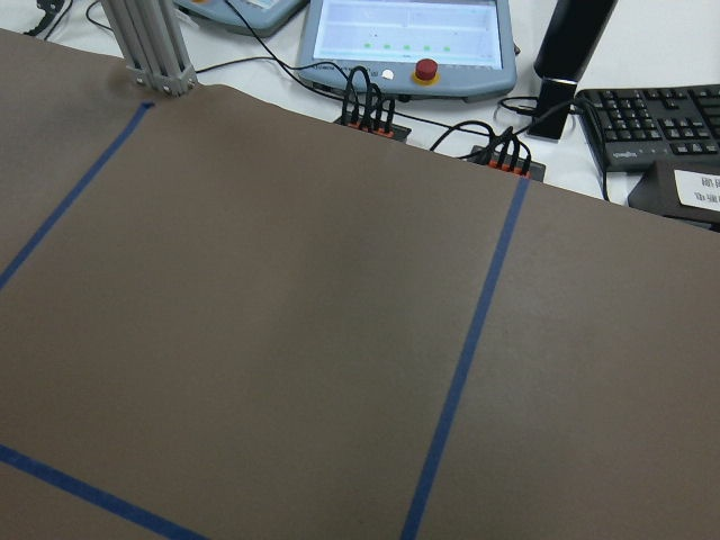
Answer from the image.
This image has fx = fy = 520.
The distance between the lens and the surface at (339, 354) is 0.422 metres.
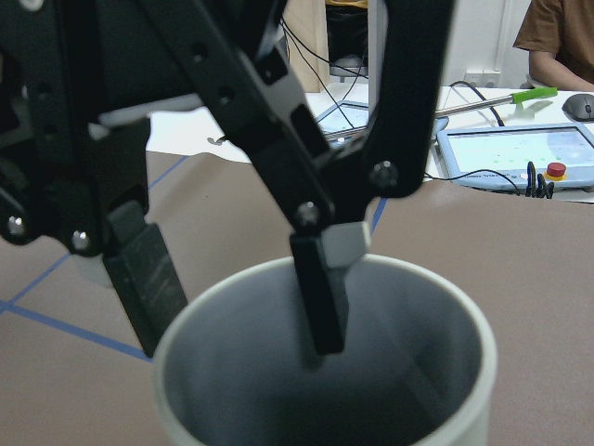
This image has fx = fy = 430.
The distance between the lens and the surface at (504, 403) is 0.374 metres.
